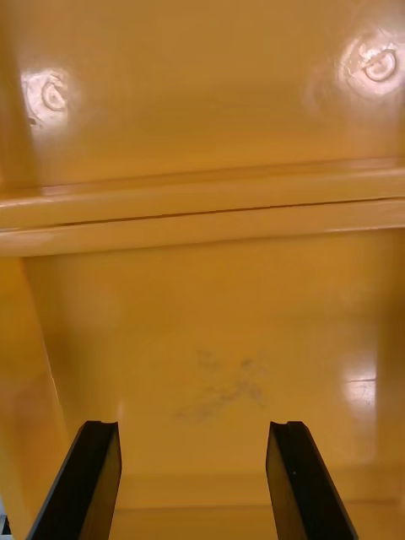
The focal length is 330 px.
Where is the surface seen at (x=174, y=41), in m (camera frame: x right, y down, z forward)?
(-0.013, -0.142, 0.206)

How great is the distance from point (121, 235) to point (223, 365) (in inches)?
5.80

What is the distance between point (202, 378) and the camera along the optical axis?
274 mm

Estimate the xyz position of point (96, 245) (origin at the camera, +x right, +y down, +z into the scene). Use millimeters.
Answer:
(-53, -13, 179)

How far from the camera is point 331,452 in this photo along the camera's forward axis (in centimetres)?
29.4

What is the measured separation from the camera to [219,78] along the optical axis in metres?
0.211

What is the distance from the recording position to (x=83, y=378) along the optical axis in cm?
27.7

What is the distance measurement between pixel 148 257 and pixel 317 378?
0.169 meters

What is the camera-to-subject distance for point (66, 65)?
0.211 metres

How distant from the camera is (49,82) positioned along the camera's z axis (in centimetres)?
21.4

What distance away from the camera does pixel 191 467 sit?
302 millimetres

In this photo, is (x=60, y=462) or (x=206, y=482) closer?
(x=60, y=462)

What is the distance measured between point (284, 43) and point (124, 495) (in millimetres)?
393

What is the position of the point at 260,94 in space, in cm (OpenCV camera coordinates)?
(4.2, -11.3, 21.4)

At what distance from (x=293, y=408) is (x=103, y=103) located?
0.906 feet

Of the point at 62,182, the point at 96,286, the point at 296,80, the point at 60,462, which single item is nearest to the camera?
the point at 296,80

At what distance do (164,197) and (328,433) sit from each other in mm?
252

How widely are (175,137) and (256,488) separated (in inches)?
12.30

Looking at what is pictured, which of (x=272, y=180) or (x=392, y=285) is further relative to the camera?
(x=392, y=285)

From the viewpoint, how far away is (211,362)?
0.886ft

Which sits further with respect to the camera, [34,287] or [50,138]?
[34,287]

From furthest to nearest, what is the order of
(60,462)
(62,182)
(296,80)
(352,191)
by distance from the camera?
(60,462), (62,182), (296,80), (352,191)

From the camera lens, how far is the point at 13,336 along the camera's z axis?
233mm
